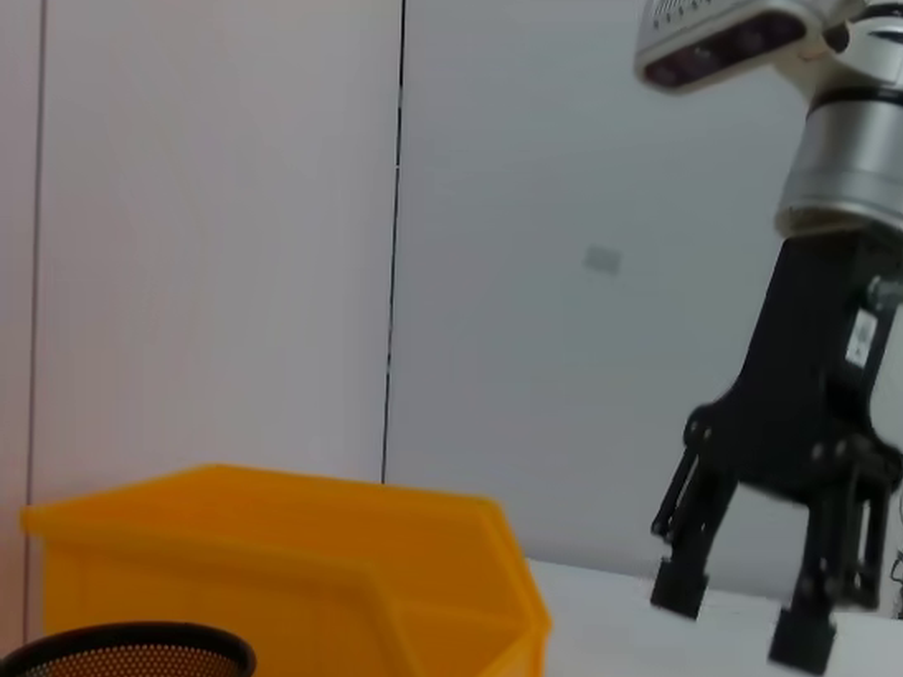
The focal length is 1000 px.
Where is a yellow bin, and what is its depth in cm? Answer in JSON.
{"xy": [283, 588], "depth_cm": 41.4}
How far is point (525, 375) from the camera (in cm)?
86.7
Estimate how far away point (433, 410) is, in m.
0.898
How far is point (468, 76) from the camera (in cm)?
87.9
